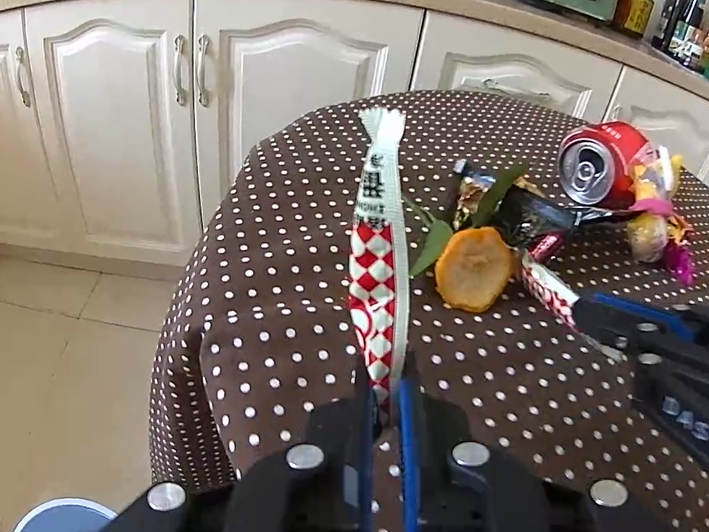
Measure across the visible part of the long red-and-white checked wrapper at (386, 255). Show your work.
Physical span: about 1.4 cm
Edge pixels: (349, 255), (407, 255)
Span in pixels = 407 - 349 = 58 px
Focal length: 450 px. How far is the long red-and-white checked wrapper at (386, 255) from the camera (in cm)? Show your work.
Depth = focal length * physical span / span in pixels = 450 * 1.4 / 58 = 10.9 cm
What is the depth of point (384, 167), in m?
0.104
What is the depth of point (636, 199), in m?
0.296
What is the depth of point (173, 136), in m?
0.815
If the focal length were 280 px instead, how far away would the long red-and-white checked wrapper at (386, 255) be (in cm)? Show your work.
Depth = focal length * physical span / span in pixels = 280 * 1.4 / 58 = 6.8 cm
